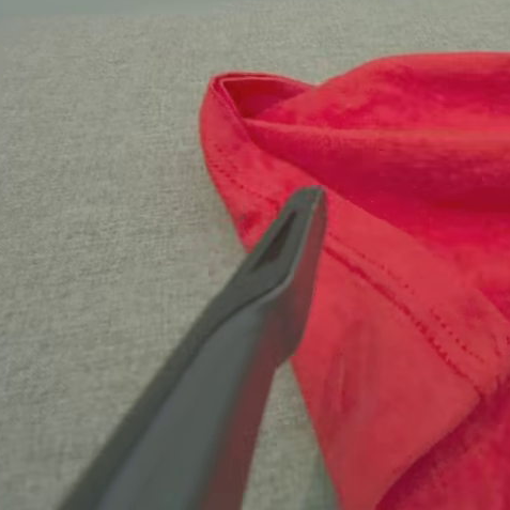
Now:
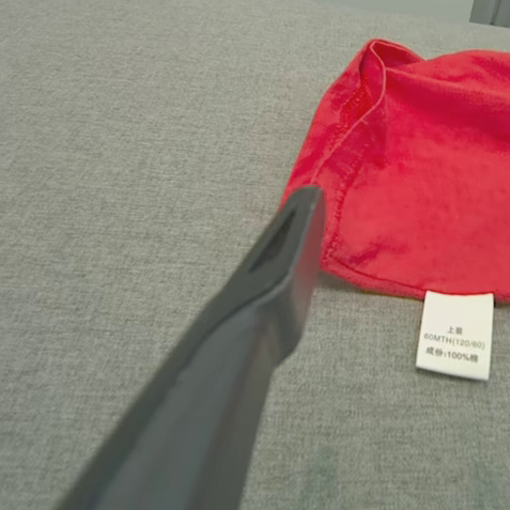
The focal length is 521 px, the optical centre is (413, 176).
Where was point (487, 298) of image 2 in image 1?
out of view
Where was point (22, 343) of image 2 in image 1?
out of view
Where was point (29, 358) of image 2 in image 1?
out of view
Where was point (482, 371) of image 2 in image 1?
out of view
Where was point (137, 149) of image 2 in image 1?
out of view
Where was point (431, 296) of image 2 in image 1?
out of view
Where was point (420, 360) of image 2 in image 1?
out of view
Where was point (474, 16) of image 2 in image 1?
out of view
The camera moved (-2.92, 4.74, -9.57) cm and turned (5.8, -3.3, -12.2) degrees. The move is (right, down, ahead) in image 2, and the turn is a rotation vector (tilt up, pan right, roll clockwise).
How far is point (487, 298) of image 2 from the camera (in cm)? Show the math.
Same point in image 1: out of view, so can't triangulate
Estimated depth ≈ 19.7 cm
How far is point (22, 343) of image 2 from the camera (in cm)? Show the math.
Same point in image 1: out of view, so can't triangulate
Estimated depth ≈ 16.3 cm
